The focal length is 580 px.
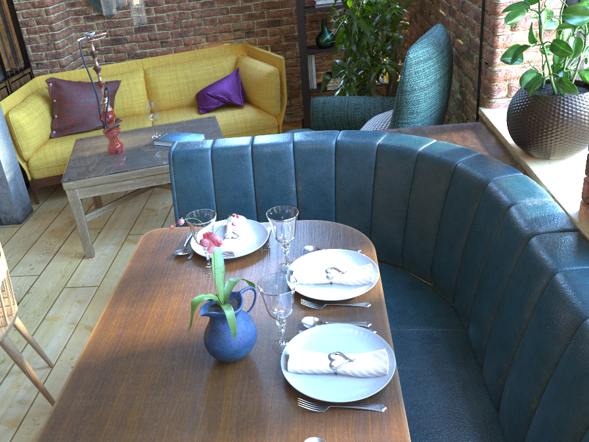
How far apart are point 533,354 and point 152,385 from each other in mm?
915

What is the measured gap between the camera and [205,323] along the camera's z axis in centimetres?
161

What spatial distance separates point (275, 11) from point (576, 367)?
3849 millimetres

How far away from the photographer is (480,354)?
1.82 metres

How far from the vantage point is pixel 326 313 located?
1.61 metres

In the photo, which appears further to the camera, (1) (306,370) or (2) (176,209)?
(2) (176,209)

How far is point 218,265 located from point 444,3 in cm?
237

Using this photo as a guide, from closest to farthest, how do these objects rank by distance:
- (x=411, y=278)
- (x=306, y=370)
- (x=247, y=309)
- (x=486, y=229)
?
(x=306, y=370), (x=247, y=309), (x=486, y=229), (x=411, y=278)

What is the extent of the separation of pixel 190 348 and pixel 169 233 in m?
0.66

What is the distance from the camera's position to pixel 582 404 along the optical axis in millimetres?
1238

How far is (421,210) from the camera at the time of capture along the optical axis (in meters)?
2.17

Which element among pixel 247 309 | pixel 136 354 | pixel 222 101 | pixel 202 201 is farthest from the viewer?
pixel 222 101

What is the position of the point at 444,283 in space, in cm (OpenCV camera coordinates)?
(52, 22, 212)

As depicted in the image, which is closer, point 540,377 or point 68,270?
point 540,377

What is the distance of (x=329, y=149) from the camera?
2333mm

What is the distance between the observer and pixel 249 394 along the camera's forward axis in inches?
53.7

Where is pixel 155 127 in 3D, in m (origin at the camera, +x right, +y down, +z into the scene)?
(-0.91, -0.61, 3.70)

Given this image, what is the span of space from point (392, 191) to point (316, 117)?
4.04 feet

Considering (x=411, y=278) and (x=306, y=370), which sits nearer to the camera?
(x=306, y=370)

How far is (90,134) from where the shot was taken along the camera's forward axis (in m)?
4.07

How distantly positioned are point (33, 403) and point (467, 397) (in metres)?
1.67

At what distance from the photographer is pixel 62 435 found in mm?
1281

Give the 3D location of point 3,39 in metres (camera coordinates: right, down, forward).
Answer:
(-2.16, -1.35, 4.05)
